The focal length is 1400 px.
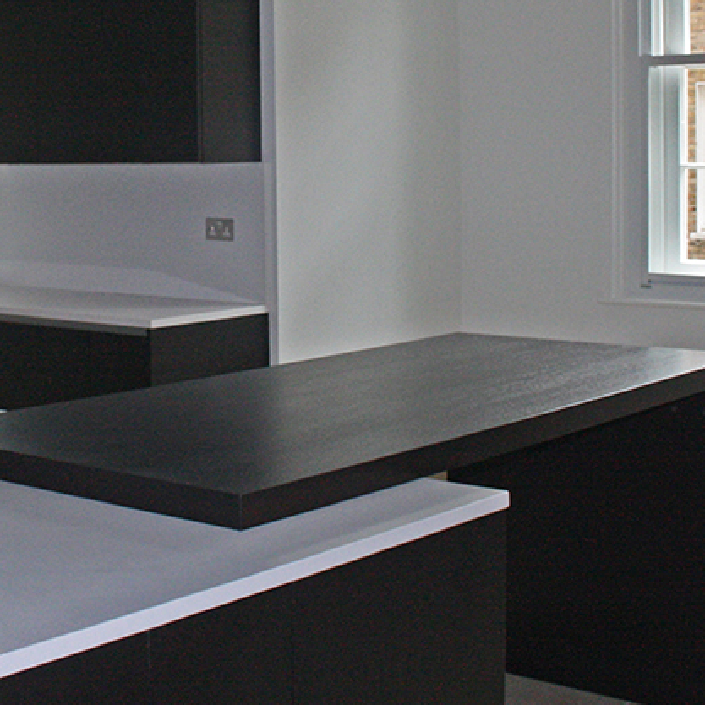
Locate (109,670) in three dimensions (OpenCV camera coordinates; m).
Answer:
(-0.30, 0.39, 1.76)

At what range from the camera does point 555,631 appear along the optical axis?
12.3 ft

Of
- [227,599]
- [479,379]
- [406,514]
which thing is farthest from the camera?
[479,379]

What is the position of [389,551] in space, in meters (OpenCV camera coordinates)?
(0.06, 0.31, 2.17)

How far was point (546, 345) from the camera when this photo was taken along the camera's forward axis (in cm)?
354

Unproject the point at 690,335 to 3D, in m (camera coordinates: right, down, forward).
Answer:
(1.28, -0.07, 5.30)

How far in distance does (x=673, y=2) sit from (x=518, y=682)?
2.79 metres

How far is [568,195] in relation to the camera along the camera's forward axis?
553 cm

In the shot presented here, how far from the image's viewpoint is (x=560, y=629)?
147 inches

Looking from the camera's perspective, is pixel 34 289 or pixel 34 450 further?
pixel 34 289

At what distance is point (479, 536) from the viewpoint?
92.0 inches

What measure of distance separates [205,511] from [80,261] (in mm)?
3866

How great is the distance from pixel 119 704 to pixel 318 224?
3542mm

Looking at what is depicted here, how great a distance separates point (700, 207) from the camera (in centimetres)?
534

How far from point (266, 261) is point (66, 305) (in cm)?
74

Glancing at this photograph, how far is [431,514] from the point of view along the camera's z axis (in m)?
2.20

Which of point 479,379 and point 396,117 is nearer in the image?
point 479,379

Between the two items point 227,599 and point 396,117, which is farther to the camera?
point 396,117

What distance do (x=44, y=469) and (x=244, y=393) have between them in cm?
71

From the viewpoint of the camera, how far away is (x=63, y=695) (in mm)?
1707

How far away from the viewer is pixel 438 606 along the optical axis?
228cm

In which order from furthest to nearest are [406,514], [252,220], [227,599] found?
[252,220]
[406,514]
[227,599]

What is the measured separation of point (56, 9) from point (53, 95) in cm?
32
